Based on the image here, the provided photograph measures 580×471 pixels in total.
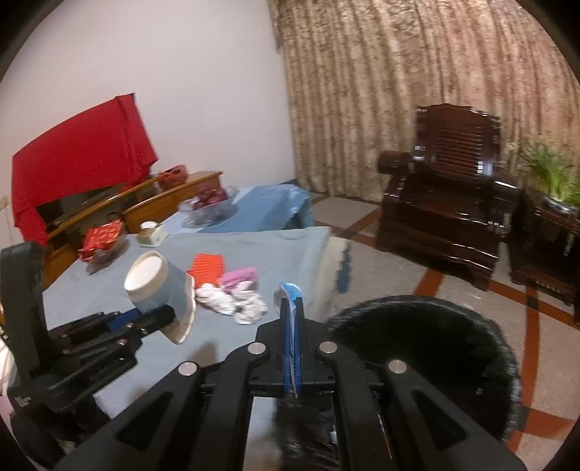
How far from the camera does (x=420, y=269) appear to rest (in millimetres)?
1135

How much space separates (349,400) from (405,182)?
1375 mm

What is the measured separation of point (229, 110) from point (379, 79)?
1.46 m

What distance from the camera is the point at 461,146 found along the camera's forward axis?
1121mm

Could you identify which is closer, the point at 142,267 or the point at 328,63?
the point at 142,267

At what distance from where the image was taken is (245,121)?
1.99m

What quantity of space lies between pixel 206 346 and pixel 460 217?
3.923 ft

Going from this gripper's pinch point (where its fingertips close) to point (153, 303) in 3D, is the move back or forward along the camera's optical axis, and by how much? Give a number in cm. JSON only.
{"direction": "forward", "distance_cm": 3.2}

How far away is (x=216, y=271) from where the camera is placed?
467mm

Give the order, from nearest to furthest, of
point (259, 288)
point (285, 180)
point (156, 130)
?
point (259, 288) < point (156, 130) < point (285, 180)

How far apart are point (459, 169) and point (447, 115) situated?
0.43 m

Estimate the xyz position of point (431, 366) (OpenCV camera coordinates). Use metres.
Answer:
(0.253, 0.215, 0.294)

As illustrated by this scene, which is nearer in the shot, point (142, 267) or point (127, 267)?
point (142, 267)

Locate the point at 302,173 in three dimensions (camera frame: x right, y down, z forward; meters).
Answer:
(0.151, -0.905, 2.639)

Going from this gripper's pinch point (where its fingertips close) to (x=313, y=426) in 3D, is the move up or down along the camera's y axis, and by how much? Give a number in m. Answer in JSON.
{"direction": "down", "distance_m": 0.195}

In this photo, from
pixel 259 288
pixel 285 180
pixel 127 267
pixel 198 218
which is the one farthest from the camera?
pixel 285 180

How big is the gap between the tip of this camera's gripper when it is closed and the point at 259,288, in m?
0.33

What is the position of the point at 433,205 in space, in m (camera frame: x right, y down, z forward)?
(0.802, -0.232, 1.050)

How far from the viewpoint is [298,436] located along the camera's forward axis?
6.93 inches

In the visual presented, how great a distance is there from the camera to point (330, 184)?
7.920 ft

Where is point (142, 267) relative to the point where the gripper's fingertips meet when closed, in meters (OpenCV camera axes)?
(-0.141, -0.017, 0.047)

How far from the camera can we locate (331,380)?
0.07 m

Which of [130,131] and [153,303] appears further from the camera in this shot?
[130,131]

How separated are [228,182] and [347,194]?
1267 mm

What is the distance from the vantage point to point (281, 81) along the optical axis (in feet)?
6.92

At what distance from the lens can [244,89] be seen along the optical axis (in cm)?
184.7

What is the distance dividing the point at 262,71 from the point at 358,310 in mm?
2615
